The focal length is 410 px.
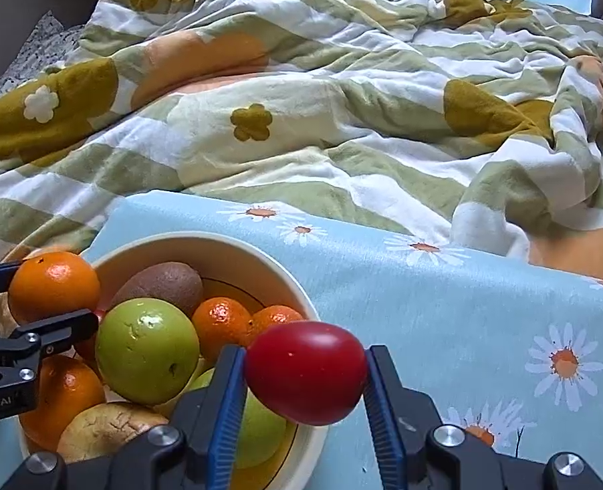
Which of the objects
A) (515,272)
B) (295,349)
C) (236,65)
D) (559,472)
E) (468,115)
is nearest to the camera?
(559,472)

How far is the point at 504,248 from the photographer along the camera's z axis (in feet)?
1.28

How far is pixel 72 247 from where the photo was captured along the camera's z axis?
0.59 metres

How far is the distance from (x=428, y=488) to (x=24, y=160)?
841 millimetres

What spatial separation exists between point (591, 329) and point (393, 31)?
77.5cm

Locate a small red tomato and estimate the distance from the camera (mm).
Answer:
(305, 372), 102 mm

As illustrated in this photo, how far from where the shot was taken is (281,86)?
62.9 centimetres

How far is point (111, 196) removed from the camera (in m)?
0.61

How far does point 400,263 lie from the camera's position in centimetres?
26.4

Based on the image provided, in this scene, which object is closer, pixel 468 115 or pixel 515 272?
pixel 515 272

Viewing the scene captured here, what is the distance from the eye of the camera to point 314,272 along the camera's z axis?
0.27 m

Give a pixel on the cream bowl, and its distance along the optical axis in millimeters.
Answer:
(300, 475), 165 millimeters

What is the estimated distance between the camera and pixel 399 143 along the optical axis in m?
0.59

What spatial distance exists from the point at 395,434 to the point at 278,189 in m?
0.46

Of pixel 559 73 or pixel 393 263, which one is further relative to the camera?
pixel 559 73

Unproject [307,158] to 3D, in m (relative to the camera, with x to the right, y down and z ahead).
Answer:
(0.009, -0.126, 0.593)

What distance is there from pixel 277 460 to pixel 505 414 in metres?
0.13

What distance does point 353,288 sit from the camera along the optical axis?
0.26 meters

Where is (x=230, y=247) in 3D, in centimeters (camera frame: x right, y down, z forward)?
(-4.3, 0.2, 24.7)
